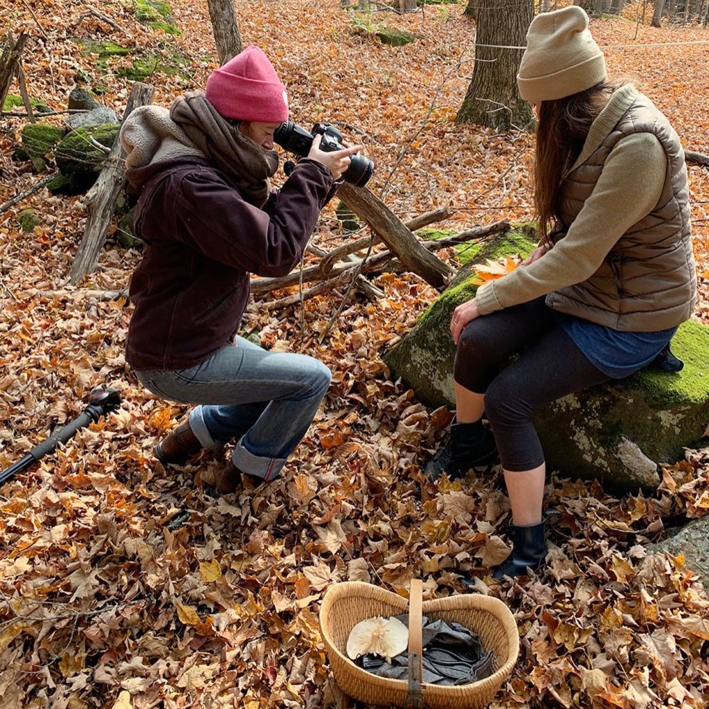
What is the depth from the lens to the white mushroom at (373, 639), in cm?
226.8
